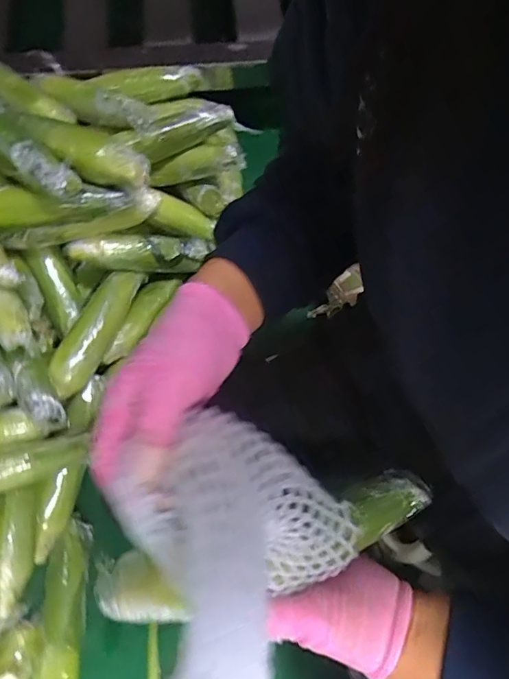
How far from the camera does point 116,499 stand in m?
0.27

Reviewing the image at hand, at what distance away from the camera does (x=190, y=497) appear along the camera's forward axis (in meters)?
0.27

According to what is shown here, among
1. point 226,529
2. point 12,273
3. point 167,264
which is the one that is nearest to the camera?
point 226,529

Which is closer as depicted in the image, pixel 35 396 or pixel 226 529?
pixel 226 529

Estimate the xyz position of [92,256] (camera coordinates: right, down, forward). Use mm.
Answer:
(-234, -121, 672)

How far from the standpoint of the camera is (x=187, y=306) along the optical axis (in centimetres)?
31.4

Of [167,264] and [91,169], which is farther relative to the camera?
[167,264]

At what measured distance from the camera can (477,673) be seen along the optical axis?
0.29 metres

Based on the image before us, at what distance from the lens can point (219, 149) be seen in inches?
27.60

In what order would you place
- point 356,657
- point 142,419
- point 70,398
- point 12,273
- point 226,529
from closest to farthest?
point 226,529 → point 142,419 → point 356,657 → point 12,273 → point 70,398

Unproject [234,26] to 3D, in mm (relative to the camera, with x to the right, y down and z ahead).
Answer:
(-42, -667, 989)

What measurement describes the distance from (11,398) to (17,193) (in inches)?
10.03

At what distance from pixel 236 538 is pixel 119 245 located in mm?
536

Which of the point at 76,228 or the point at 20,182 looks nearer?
the point at 20,182

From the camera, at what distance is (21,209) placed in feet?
1.92

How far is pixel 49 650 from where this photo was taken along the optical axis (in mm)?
571

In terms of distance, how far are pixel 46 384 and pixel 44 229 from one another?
0.20 meters

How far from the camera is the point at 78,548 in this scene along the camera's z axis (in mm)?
616

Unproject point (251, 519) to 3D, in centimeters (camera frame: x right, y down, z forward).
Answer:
(-0.2, 9.9, 25.4)

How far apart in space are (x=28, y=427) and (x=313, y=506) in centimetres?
41.2

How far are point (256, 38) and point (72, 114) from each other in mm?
354

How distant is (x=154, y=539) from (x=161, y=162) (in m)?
0.57

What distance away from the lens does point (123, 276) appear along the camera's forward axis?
2.242 ft
